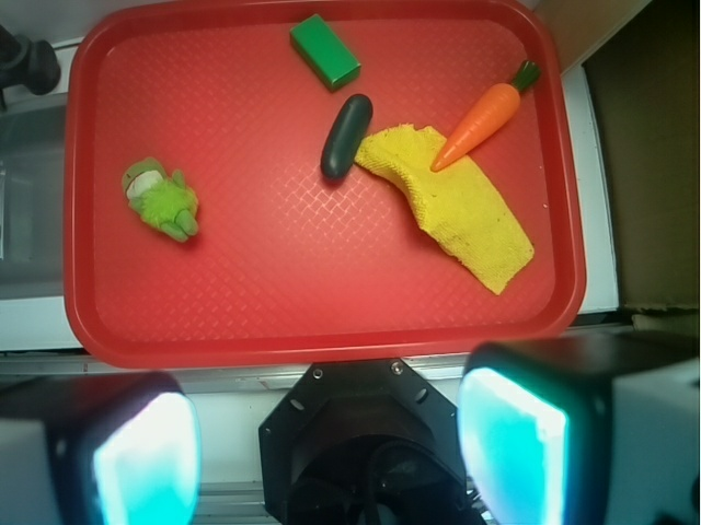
The green plush toy lies at roughly 0.267 m from the camera.
Physically, the dark green toy cucumber is about 0.073 m in length.
Judging by eye, the yellow cloth is 0.260 m from the camera.
The red tray lies at roughly 0.286 m from the camera.
Width-wise, the dark green toy cucumber comes in at 0.025 m.
